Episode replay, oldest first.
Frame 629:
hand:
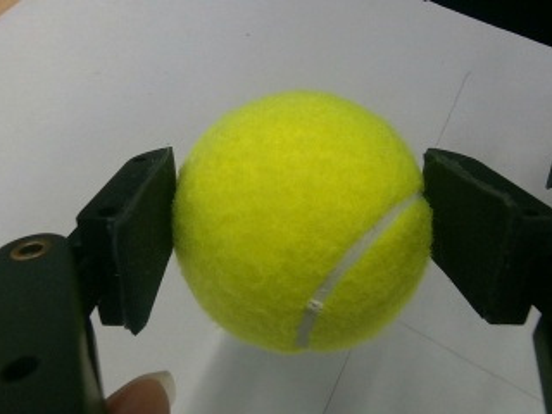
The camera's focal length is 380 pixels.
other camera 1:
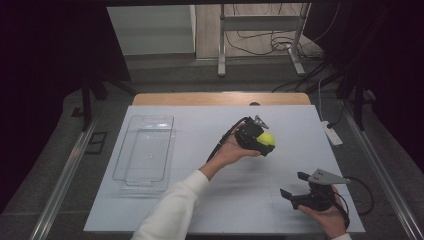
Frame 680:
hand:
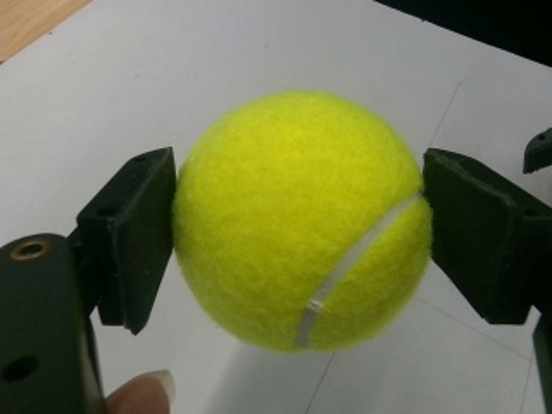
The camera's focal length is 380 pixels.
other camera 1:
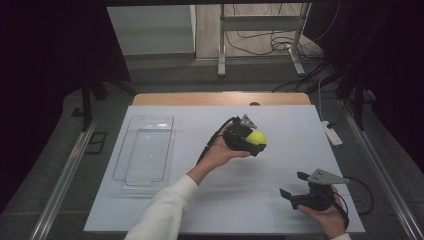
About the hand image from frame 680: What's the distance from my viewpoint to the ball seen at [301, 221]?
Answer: 63 millimetres.
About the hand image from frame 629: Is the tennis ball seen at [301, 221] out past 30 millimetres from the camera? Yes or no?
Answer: Yes.
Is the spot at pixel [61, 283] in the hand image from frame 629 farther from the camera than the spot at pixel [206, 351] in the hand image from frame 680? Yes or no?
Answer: No.
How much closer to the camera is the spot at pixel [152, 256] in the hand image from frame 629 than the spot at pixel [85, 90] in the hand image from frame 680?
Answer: 180 millimetres.
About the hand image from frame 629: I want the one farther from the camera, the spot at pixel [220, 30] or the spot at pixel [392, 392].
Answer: The spot at pixel [220, 30].
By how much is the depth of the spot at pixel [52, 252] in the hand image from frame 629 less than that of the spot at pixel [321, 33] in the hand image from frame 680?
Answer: 248 millimetres.
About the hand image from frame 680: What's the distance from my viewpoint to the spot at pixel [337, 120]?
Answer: 72 millimetres.
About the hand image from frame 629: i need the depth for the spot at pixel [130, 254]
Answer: 75 millimetres.
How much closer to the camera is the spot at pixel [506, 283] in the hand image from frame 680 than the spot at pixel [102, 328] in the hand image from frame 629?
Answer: 92 millimetres.
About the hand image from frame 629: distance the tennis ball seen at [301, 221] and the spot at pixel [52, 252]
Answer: 49 millimetres.
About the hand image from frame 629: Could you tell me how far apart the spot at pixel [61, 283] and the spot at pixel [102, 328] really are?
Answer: 123 millimetres.
